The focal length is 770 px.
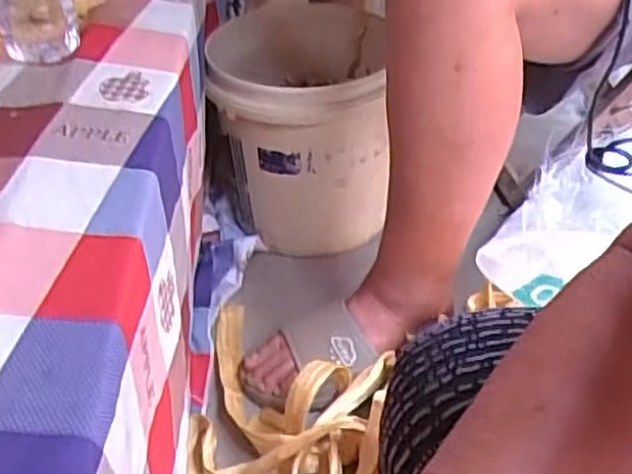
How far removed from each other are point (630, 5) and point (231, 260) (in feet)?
1.838

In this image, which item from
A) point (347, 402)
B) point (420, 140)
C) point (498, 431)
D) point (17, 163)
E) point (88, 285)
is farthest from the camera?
point (347, 402)

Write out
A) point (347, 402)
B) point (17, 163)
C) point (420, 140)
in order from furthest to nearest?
point (347, 402) → point (420, 140) → point (17, 163)

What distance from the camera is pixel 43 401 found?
1.296 ft

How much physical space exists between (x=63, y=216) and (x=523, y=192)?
2.506 feet

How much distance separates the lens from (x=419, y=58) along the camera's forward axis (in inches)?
26.18

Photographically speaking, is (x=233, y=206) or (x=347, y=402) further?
(x=233, y=206)

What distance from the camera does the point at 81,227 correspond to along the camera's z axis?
50.8 cm

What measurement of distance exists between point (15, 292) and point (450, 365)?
0.278 metres

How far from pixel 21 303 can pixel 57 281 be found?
0.080 ft

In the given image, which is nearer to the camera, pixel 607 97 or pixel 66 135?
pixel 66 135

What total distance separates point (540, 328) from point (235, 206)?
800mm

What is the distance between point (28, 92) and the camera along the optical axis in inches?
25.51

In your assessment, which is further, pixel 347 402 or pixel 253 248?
pixel 253 248

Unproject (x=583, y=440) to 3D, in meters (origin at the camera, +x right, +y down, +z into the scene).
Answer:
(0.084, 0.064, 0.242)

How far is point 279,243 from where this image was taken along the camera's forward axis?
104.4 centimetres

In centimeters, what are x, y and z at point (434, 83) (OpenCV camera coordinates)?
(10.4, -13.5, 67.5)

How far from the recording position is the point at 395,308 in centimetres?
84.4

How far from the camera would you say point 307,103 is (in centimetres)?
88.5

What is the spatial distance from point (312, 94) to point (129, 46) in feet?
0.788

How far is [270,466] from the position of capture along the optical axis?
757 millimetres

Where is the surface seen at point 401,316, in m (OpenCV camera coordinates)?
(0.093, 0.087, 0.842)

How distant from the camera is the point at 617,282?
0.283 metres
